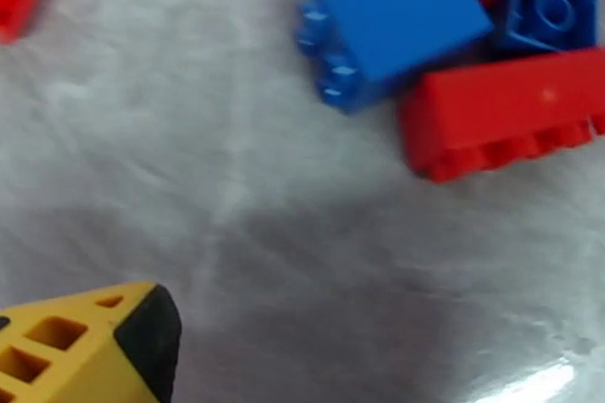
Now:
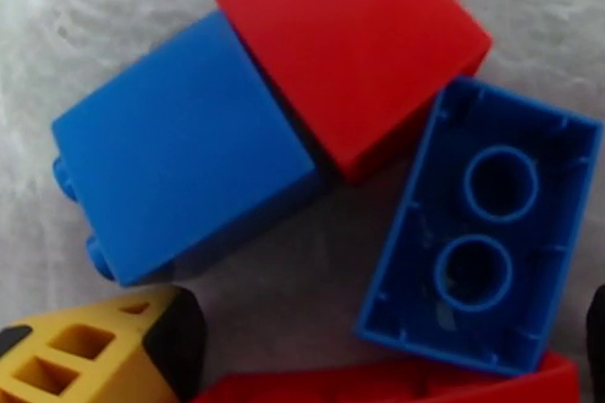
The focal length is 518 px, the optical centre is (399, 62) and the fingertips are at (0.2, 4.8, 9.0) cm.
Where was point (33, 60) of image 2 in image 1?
out of view
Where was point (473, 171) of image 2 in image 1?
out of view
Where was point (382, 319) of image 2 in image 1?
[520, 30]
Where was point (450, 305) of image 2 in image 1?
[548, 26]
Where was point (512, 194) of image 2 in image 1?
out of view
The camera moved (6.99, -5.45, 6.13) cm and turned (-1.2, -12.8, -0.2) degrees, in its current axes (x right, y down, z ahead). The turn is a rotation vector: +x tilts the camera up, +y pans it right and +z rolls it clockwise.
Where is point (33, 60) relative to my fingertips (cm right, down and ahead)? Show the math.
Match in image 1: out of view, so can't triangulate
Depth by eye ≈ 10.9 cm
Right of the camera ≈ -9.6 cm
Down from the camera ≈ -0.1 cm
From the fingertips = (right, down, depth) - fingertips = (-9.6, -0.1, 10.9) - (0.2, 4.8, 9.0) = (-9.8, -4.9, 1.9) cm
If I closed now, would that point be between the fingertips? no
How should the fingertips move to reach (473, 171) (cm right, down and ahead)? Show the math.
Match in image 1: out of view, so can't triangulate
Depth by eye ≈ 8.6 cm
Right of the camera = (x - centre x) × depth / focal length = (473 - 399) × 8.6 / 518 = 1.2 cm
Down from the camera = (y - centre y) × depth / focal length = (171 - 62) × 8.6 / 518 = 1.8 cm
From the fingertips = (right, down, depth) - fingertips = (1.2, 1.8, 8.6) - (0.2, 4.8, 9.0) = (1.0, -3.0, -0.4) cm
If I closed now, would that point be between the fingertips? no
